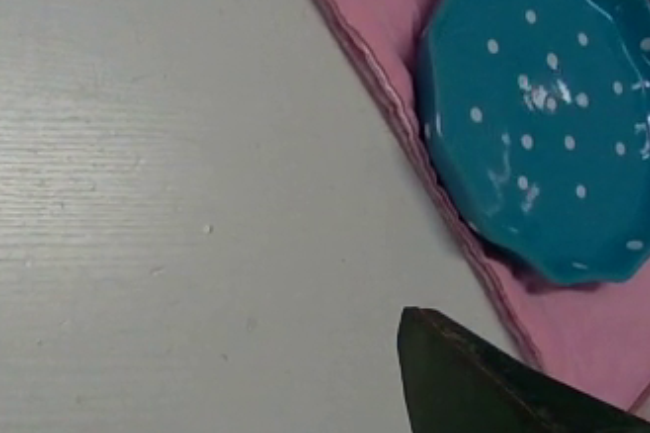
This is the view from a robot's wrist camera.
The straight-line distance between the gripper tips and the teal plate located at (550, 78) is thirty-five centimetres.
